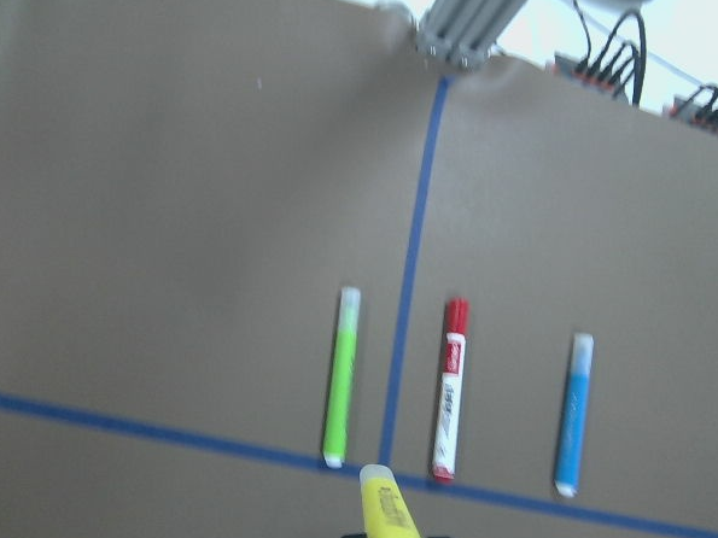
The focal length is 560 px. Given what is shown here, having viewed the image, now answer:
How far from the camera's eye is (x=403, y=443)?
446 mm

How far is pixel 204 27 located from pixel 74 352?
292 millimetres

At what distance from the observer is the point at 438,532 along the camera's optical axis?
436mm

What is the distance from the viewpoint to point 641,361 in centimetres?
52.0

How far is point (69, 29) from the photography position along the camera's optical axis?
17.94 inches

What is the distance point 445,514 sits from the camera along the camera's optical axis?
441mm

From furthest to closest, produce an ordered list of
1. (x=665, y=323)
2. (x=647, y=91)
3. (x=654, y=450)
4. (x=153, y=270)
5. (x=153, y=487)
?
(x=647, y=91) > (x=665, y=323) > (x=654, y=450) > (x=153, y=270) > (x=153, y=487)

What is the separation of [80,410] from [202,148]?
0.221 m

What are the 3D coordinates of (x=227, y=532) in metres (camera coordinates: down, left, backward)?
(0.188, 0.094, -0.399)

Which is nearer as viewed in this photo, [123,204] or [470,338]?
[123,204]

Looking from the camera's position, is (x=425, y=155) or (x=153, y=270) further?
(x=425, y=155)

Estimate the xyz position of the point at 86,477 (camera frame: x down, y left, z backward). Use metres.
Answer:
(0.144, 0.188, -0.385)

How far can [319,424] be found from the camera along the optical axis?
43.3cm

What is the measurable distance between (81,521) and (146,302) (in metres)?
0.156

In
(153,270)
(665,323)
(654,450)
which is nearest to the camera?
(153,270)

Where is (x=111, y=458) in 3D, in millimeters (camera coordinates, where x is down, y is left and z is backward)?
(133, 173, -392)

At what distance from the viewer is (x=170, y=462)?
40.1cm

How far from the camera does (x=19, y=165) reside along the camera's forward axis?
0.422 m

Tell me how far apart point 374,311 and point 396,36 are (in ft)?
0.870

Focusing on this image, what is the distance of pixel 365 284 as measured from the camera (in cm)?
47.0

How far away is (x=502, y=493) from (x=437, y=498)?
5.7 cm

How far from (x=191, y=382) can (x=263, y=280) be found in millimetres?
95

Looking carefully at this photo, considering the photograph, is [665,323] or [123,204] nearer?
[123,204]
